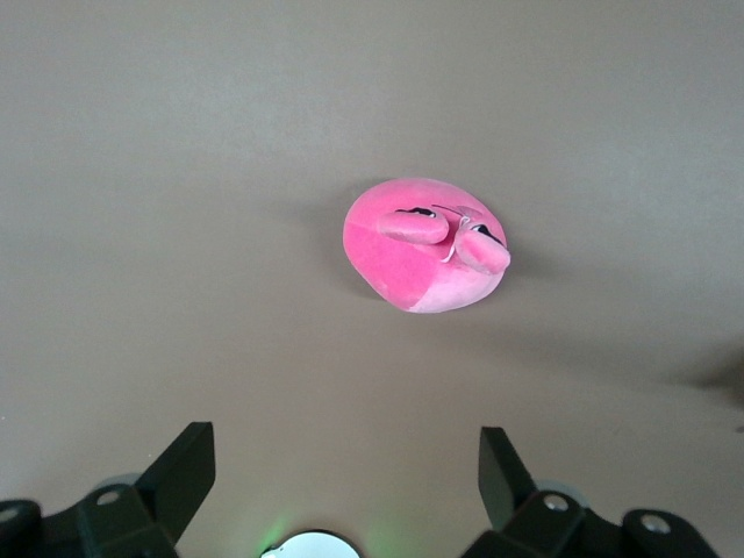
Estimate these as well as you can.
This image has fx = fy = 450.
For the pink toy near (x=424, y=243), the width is 7 inches.
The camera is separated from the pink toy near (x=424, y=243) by 16 inches.
